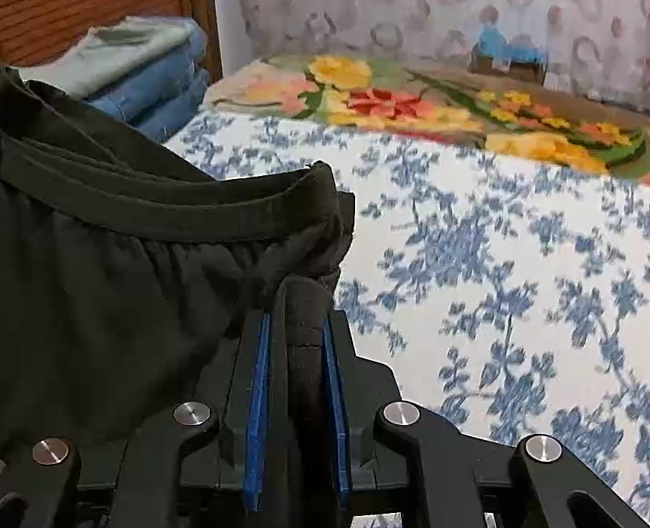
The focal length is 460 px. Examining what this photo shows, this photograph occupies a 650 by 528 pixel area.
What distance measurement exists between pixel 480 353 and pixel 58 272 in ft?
0.693

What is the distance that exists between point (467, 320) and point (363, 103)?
3.259 ft

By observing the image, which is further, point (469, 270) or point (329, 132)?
point (329, 132)

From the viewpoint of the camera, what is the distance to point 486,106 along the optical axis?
1.159 m

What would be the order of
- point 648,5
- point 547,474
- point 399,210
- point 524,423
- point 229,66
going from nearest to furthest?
point 547,474 < point 524,423 < point 399,210 < point 648,5 < point 229,66

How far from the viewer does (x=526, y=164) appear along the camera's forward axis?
1.346 ft

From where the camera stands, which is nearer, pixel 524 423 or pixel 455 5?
pixel 524 423

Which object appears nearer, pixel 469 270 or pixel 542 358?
pixel 542 358

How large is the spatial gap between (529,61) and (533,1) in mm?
279

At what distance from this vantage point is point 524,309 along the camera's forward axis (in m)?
0.274

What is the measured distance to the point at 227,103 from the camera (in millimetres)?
1098

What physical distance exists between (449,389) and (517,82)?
1328 mm

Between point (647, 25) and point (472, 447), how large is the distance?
210.8 cm

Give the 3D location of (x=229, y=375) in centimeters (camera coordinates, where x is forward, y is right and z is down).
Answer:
(9.5, -1.9, 2.3)

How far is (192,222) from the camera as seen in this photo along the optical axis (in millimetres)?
159

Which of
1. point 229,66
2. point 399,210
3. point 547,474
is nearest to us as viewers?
point 547,474

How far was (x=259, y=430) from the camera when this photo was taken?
0.080 metres

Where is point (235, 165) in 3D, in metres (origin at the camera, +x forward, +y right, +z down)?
(0.407, -0.078, -0.087)

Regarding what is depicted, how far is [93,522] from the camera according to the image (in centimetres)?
6.4

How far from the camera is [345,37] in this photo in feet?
6.510

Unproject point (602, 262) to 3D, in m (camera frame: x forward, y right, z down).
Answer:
(0.309, 0.206, 0.004)

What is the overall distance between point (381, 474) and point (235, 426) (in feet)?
0.088

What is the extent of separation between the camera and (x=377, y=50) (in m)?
1.968
